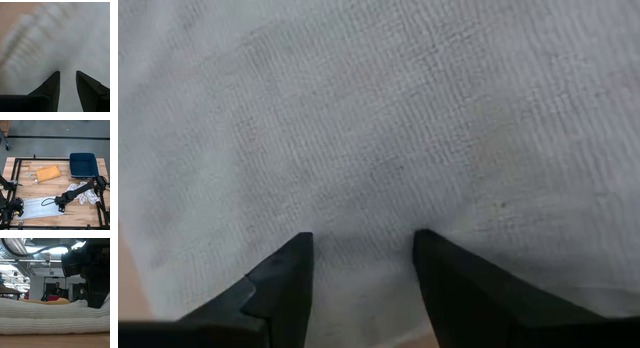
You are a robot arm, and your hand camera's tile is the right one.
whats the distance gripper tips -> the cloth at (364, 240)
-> 0.003 m
